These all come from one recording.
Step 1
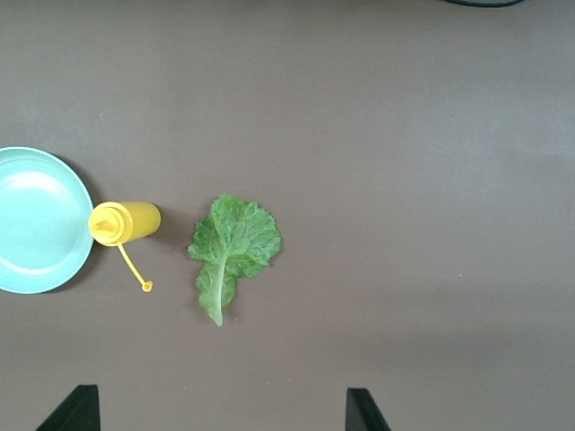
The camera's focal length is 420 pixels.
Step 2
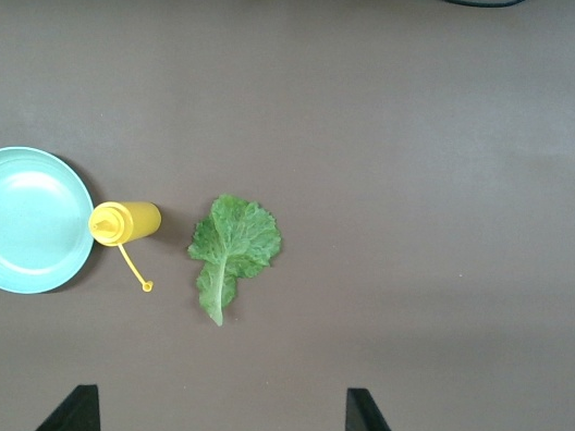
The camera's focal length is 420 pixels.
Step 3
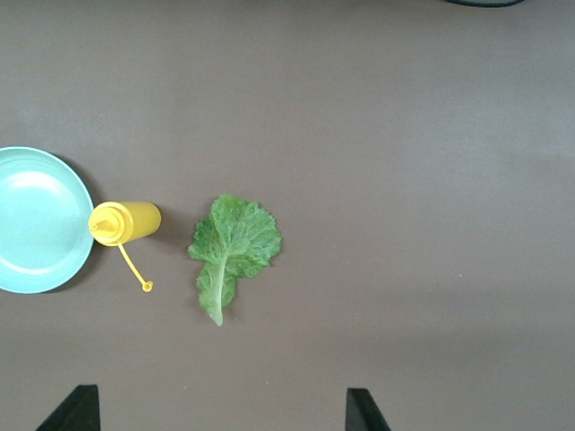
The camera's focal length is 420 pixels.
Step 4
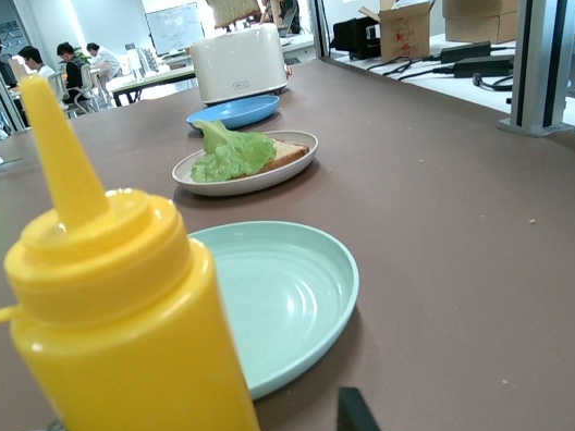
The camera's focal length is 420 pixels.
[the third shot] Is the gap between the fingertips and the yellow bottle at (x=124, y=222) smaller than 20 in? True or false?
True

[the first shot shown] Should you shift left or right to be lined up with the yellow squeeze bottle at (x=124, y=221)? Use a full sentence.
To line up with the yellow squeeze bottle at (x=124, y=221), the gripper must shift left.

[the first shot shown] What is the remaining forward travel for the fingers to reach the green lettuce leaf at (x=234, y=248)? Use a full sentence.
Moving straight along its axis, the tool tip reaches the level of the green lettuce leaf at (x=234, y=248) after 16.1 in.

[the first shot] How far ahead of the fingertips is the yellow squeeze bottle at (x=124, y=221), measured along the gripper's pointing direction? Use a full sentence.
The forward offset of the yellow squeeze bottle at (x=124, y=221) from the gripper's fingertips along the gripper's axis is 11.4 in.

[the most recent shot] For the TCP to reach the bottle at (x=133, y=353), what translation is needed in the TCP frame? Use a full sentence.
Getting the fingertips onto the bottle at (x=133, y=353) requires moving 0.5 in to the left, 1.9 in up and 3.1 in back.

